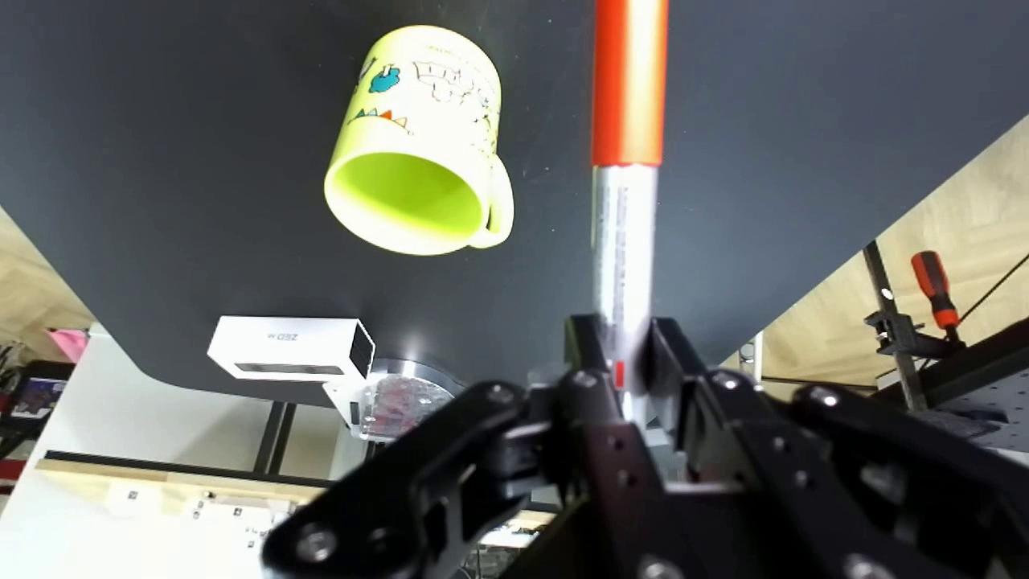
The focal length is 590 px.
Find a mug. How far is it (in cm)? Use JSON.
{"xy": [416, 178], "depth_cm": 36.0}
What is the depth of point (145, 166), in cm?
44.2
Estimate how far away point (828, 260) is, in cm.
47.6
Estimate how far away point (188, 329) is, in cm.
66.8
